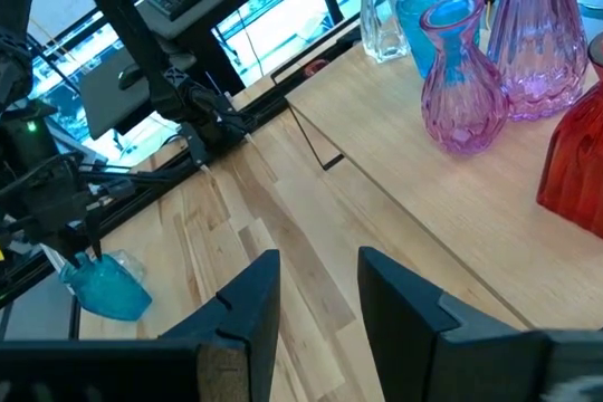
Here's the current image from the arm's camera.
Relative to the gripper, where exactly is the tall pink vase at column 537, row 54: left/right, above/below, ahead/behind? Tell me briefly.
Estimate: 165 mm to the right, 64 mm up and 175 mm forward.

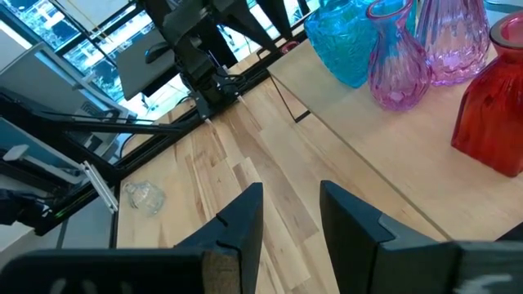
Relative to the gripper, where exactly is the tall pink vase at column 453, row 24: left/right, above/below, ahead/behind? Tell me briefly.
Estimate: 162 mm to the right, 77 mm up and 173 mm forward.

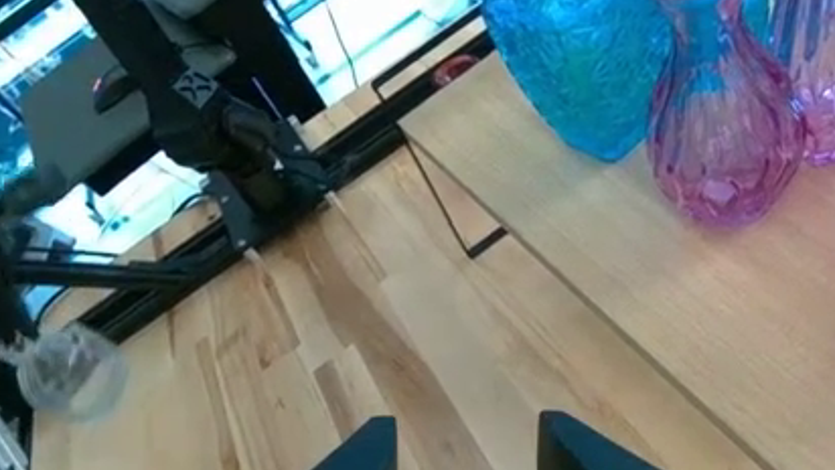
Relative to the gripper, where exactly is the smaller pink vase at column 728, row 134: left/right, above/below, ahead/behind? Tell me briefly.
Estimate: 113 mm to the right, 37 mm up and 167 mm forward.

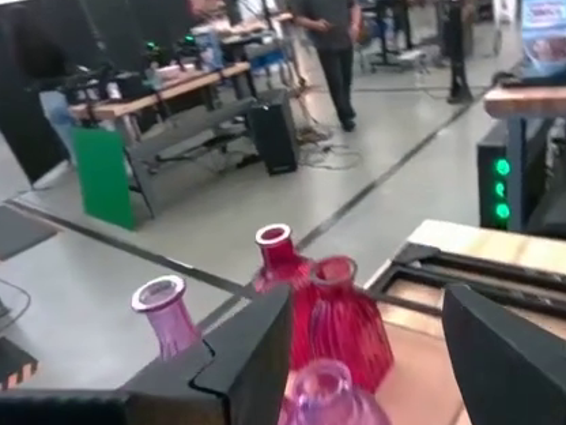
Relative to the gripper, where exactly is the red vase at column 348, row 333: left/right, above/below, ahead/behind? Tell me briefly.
Estimate: 0 mm to the left, 135 mm down and 193 mm forward.

